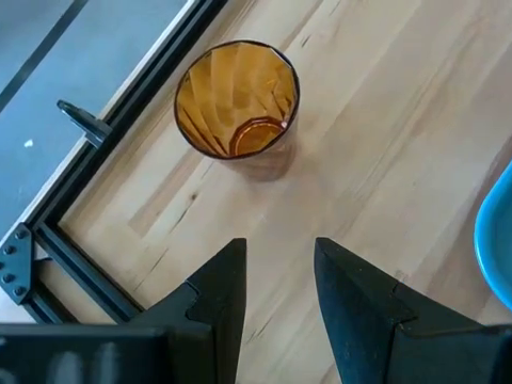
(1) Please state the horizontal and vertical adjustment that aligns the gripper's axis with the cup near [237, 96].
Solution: left 25 millimetres and up 33 millimetres
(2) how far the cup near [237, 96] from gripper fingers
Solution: about 227 millimetres
